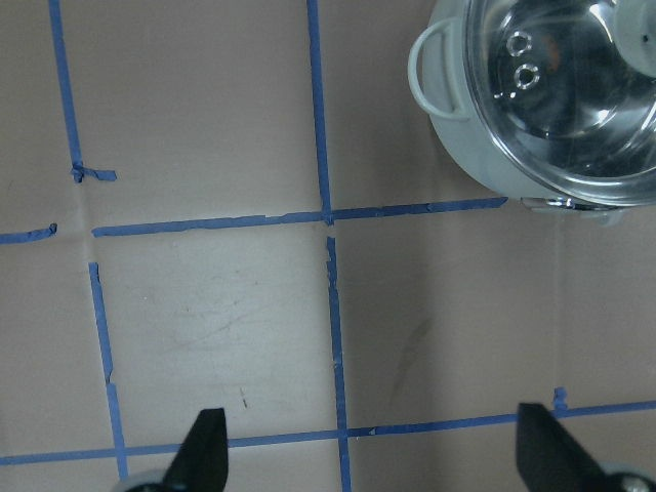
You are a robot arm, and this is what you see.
i need the depth for the spot at 526,74
[centimeters]
41.0 centimeters

How far is the spot at 73,326 from where the picture was taken (centimeters)?
48.7 centimeters

Depth reading at the spot at 71,318 (centimeters)?
48.6 centimeters

What distance is the spot at 522,279 from the camera at (centimeters)?
49.8 centimeters

How far away does the spot at 81,134 sit from the point where this was shot (centimeters)?
45.7 centimeters

Tell me the distance between the camera and the spot at 50,132. [centimeters]
45.6 centimeters

Compute the depth of the spot at 46,15 in camera coordinates. [centimeters]
43.9 centimeters

Q: distance between the spot at 81,134 and the spot at 50,132 (centimeters)?
2.9 centimeters

